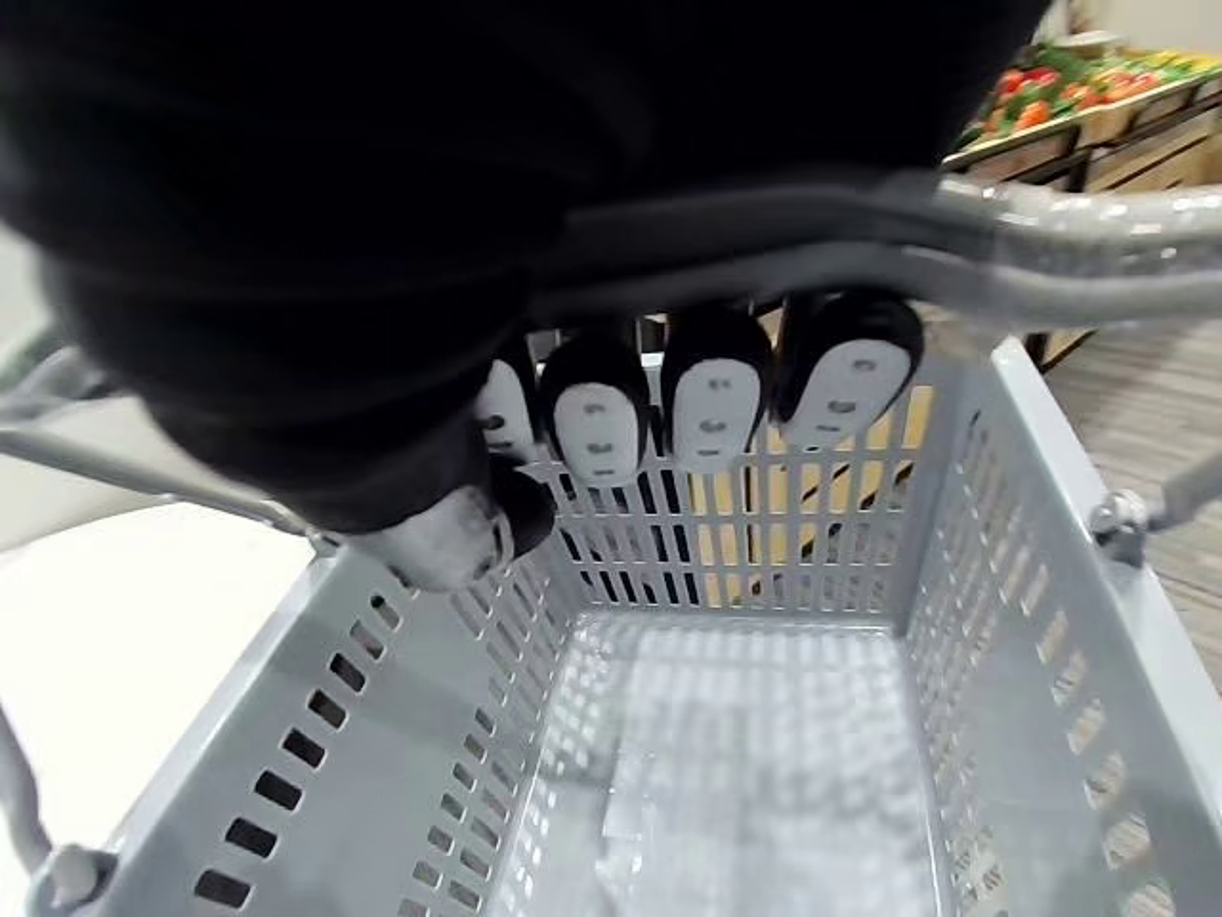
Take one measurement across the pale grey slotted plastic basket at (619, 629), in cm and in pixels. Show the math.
Real size ~ 23.4 cm
Endpoints: (264, 629), (1180, 629)
Size in pixels = 1180 - 264 = 916 px
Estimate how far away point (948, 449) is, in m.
0.233
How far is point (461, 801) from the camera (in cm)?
26.7
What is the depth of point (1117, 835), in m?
0.112
